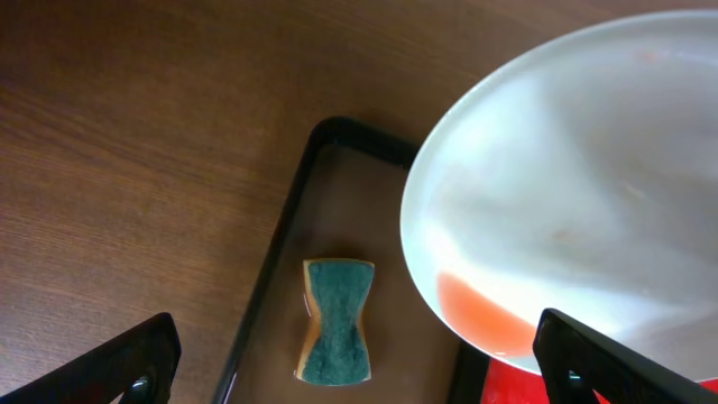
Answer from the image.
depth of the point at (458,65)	37 centimetres.
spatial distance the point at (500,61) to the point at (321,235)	26 centimetres.
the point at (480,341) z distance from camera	21 centimetres.
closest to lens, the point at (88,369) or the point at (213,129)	The point at (88,369).
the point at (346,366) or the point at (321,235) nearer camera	The point at (346,366).
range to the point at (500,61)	38 centimetres.
